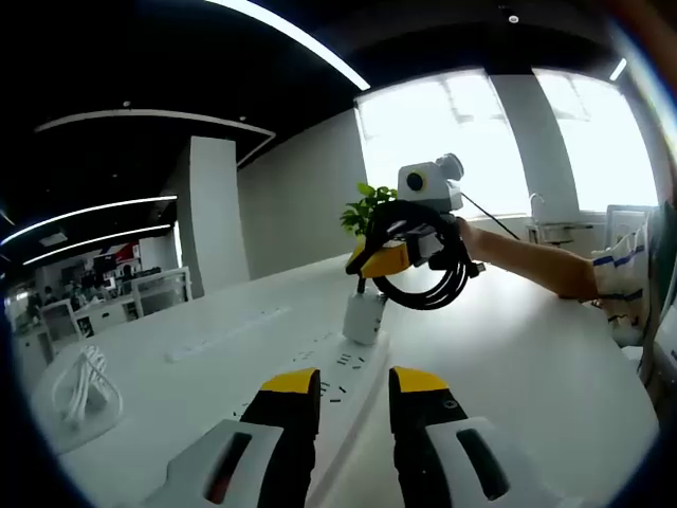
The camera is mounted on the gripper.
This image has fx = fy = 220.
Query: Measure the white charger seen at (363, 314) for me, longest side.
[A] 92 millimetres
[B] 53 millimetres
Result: B
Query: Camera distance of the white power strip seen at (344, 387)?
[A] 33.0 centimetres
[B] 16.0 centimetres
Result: B
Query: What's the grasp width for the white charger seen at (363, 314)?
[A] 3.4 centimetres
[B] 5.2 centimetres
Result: A
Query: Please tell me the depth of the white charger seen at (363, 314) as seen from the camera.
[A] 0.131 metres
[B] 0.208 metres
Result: B
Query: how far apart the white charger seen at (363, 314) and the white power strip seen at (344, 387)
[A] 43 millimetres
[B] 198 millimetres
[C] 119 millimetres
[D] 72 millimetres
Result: D
